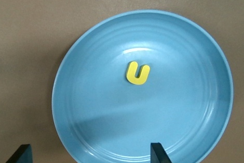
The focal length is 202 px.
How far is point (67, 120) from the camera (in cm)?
22.4
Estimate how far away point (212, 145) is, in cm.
22.7
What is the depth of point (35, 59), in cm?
22.4
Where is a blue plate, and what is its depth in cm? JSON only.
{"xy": [94, 155], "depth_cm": 23.7}
